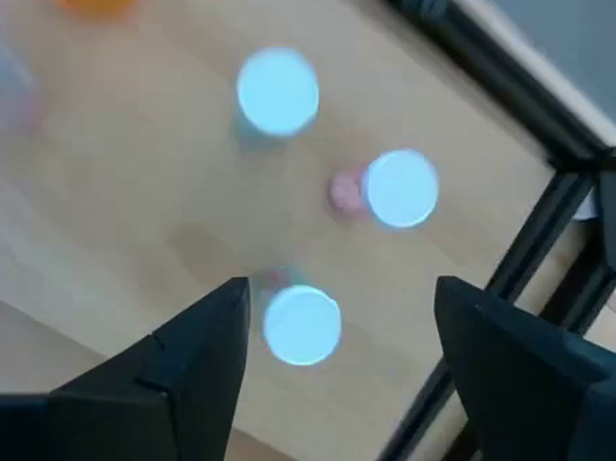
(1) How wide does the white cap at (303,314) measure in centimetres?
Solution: 2.4 centimetres
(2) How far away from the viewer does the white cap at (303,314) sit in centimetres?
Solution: 14.0 centimetres
